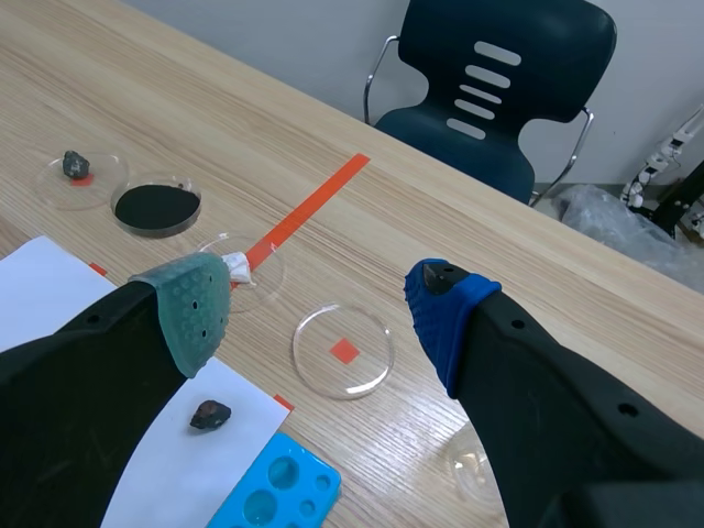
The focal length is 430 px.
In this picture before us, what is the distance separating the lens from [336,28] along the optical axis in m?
1.07

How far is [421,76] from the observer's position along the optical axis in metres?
1.17

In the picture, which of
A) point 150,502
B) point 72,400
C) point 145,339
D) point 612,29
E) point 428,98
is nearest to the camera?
point 72,400

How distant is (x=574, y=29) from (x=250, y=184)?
75.2 cm

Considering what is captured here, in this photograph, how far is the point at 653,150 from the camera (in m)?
1.56

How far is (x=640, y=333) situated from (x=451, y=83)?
79.8cm

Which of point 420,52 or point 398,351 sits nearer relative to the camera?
point 398,351

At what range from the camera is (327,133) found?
0.58 metres

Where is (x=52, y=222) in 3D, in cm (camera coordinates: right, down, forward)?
(-30.6, -3.9, 42.4)

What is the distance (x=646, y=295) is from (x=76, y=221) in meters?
0.63

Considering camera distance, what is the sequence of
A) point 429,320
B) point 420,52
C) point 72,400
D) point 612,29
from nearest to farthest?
point 72,400 → point 429,320 → point 612,29 → point 420,52

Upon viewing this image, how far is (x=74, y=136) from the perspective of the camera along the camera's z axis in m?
0.50

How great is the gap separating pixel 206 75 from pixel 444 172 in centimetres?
36.8

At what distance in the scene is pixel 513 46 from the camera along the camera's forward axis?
92.5cm

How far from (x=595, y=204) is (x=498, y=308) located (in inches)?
66.28

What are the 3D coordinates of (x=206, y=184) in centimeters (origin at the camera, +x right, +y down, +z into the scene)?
(-17.4, -8.8, 48.9)

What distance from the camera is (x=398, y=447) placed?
1.146ft

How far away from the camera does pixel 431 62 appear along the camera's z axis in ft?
3.34

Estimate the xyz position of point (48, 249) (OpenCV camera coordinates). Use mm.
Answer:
(-295, -12, 405)

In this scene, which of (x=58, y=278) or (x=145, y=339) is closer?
(x=145, y=339)

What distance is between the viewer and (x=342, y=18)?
1.05m

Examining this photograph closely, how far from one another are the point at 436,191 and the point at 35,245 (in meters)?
0.43

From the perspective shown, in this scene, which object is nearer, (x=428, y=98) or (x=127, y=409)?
(x=127, y=409)
